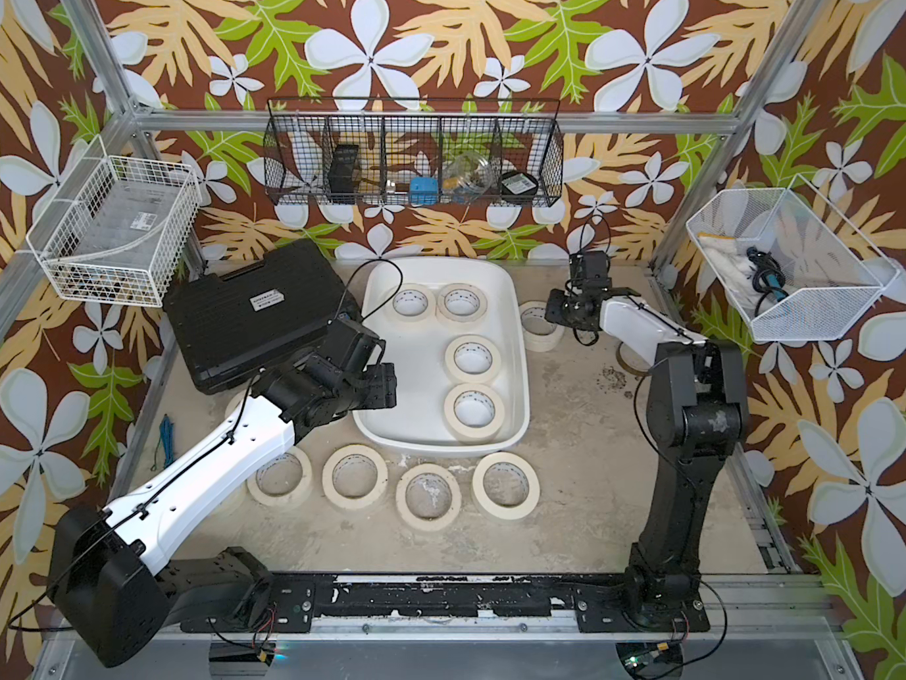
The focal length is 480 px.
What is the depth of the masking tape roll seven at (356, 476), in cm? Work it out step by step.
Edges: (327, 490), (384, 462)
Physical size ≈ 11.2 cm
Size in pixels = √((384 − 327)² + (490 − 462)²) = 64 px
Depth = focal length × physical size ÷ size in pixels = 480 × 11.2 ÷ 64 = 84.0 cm
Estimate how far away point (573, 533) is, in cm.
82.7
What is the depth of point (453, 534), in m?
0.828
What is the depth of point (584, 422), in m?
0.957
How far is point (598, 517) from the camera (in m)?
0.843
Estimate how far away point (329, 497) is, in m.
0.831
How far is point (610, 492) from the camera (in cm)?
87.1
